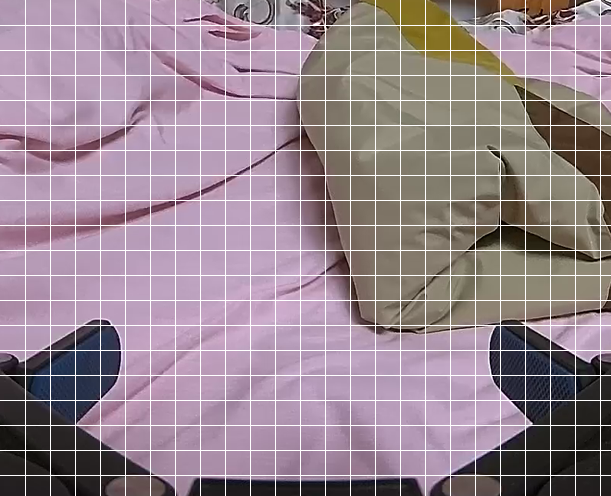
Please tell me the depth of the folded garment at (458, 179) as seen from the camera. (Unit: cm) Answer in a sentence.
From where the picture was taken, the folded garment at (458, 179) is about 30.2 centimeters away.
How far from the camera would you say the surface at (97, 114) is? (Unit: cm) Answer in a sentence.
Judging by eye, the surface at (97, 114) is 39.4 centimeters from the camera.
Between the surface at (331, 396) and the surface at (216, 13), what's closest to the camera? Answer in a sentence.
Of the surface at (331, 396) and the surface at (216, 13), the shallower in depth is the surface at (331, 396).
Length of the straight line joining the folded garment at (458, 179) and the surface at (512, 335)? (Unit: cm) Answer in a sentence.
Measured in 3D, the distance from the folded garment at (458, 179) to the surface at (512, 335) is 19.0 centimeters.
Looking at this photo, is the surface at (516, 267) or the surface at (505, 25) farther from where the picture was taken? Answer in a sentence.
Measured from the camera, the farther of the surface at (516, 267) and the surface at (505, 25) is the surface at (505, 25).
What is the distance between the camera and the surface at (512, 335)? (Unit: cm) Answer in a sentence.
The z-distance from the camera to the surface at (512, 335) is 12.5 centimeters.
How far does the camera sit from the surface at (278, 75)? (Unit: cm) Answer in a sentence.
Measured from the camera, the surface at (278, 75) is 57.4 centimeters away.
